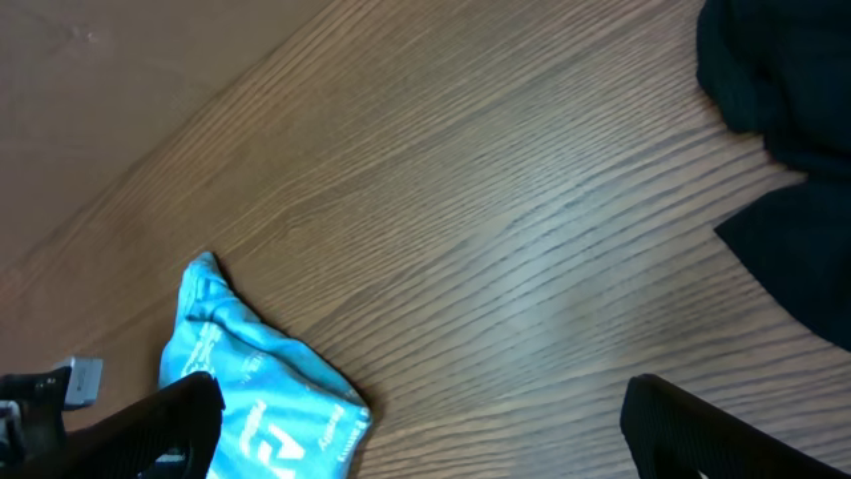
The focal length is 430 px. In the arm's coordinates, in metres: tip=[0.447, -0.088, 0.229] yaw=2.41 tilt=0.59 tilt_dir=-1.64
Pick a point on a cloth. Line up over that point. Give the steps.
Cloth: at (297, 413)
Where the gripper would land: (547, 295)
Error right in the picture ~ -0.200 m
Error up in the picture ~ -0.106 m
Picture right, in the arm's axes = (cos(yaw), sin(yaw)) = (cos(2.41), sin(2.41)) = (-0.744, 0.668)
Picture up, in the arm's axes = (-sin(yaw), cos(yaw)) = (-0.668, -0.744)
Move = error right * picture right + error up * picture up = -0.200 * (-0.744, 0.668) + (-0.106) * (-0.668, -0.744) = (0.220, -0.055) m
Target = tip + move = (0.447, -0.088) + (0.220, -0.055) = (0.667, -0.143) m
Distance to move = sqrt(0.220**2 + (-0.055)**2) = 0.227 m
Lined up to begin with (within 0.02 m)? 0.227 >= 0.02, so no
